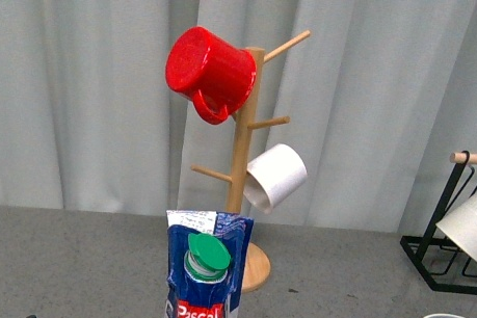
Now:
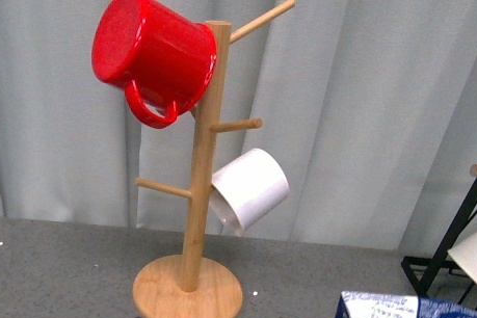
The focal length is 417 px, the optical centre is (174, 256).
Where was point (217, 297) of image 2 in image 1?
[250, 265]
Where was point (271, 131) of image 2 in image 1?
[290, 132]
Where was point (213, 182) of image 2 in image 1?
[248, 169]
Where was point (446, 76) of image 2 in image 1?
[429, 86]
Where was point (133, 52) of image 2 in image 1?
[201, 71]
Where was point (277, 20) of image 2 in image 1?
[296, 45]
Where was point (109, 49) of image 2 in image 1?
[180, 68]
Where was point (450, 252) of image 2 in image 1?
[437, 224]
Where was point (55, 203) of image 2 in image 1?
[108, 196]
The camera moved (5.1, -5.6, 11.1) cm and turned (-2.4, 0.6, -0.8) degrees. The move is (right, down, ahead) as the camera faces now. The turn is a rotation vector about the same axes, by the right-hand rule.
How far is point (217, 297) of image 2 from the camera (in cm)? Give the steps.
Match in image 1: (250, 265)
Lens distortion: small
With the camera's turn undone = (250, 265) rotated by (2.4, -0.6, 0.8) degrees = (245, 249)
Shift in y = 249 - 297 = -48 px
Pixels from centre = 249 - 256 = -7 px
Depth = (focal length × move down - pixels from centre × move ahead) / shift = (417 × (-5.6) - (-7) × 11.1) / (-48) = (-2335.2 - (-77.7)) / (-48) = -2257.5 / (-48) = 47.0 cm
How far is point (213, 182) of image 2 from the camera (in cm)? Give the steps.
Match in image 1: (248, 169)
Lens distortion: small
With the camera's turn undone = (248, 169) rotated by (2.4, -0.6, 0.8) degrees = (246, 152)
Shift in x = 246 - 213 = 33 px
Pixels from centre = 246 - 174 = 72 px
Depth = (focal length × move right - pixels from centre × move ahead) / shift = (417 × 5.1 - 72 × 11.1) / 33 = (2126.7 - 799.2) / 33 = 1327.5 / 33 = 40.2 cm
